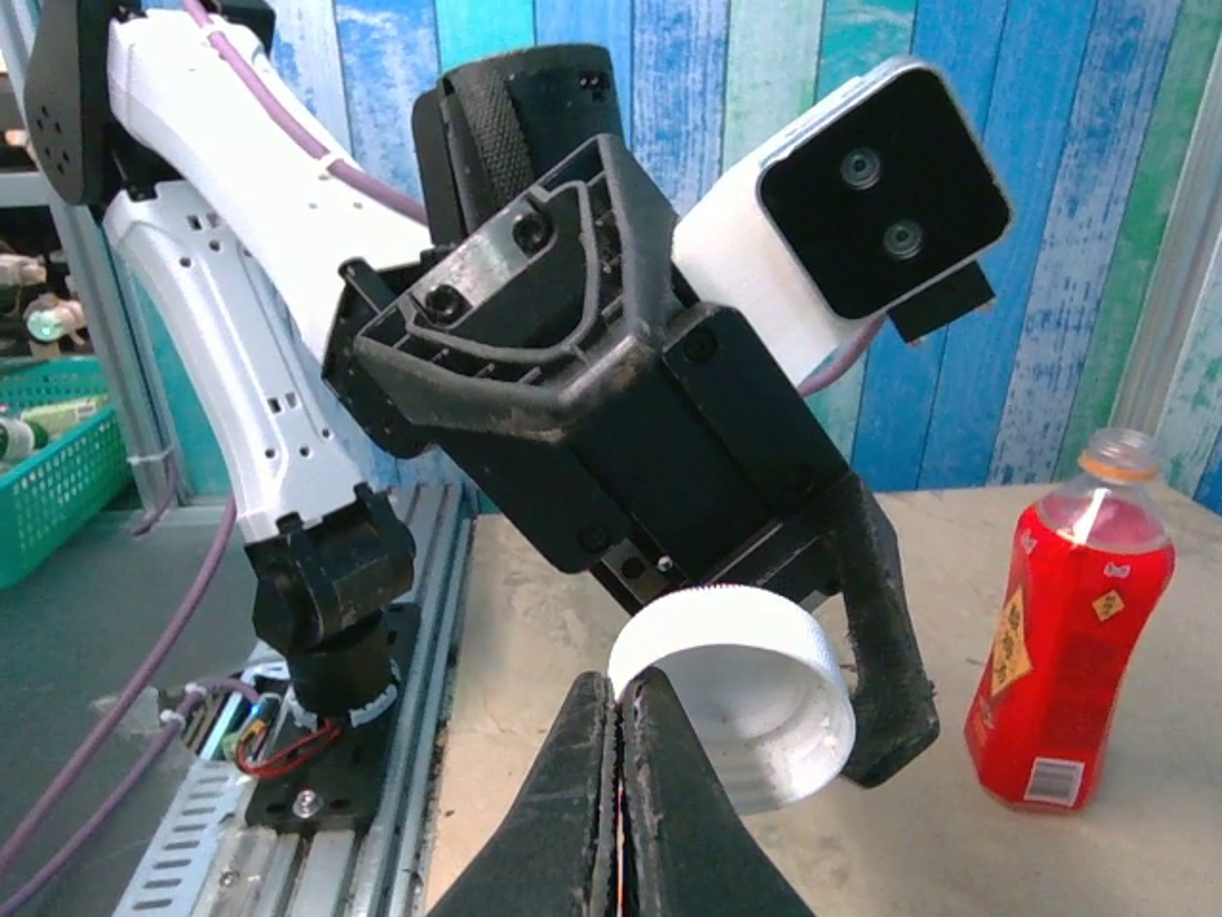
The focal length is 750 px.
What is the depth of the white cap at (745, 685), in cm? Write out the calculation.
Physical size ≈ 3.0 cm
Edge pixels: (655, 599), (837, 773)
Apparent size = √((837 − 655)² + (773 − 599)²) = 252 px
Distance = focal length × physical size / apparent size = 750 × 3.0 / 252 = 8.9 cm
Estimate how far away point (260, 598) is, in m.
0.421
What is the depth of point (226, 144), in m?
0.315
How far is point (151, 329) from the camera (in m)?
0.698
